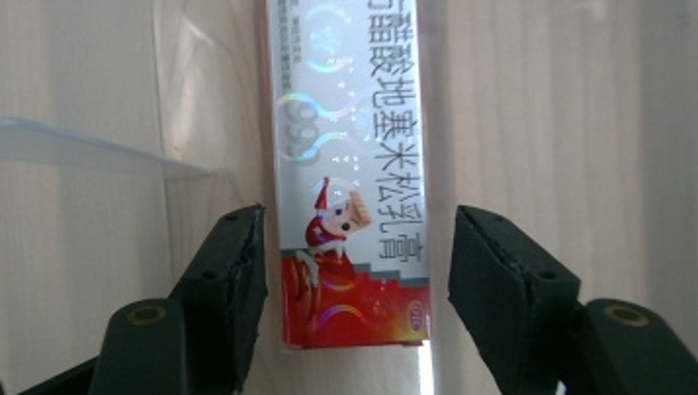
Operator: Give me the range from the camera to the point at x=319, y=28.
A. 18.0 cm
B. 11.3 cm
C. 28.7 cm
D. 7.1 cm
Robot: B. 11.3 cm
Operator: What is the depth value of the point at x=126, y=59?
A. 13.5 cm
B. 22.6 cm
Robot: A. 13.5 cm
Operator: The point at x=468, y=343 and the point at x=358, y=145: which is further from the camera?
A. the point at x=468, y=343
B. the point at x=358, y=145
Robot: A. the point at x=468, y=343
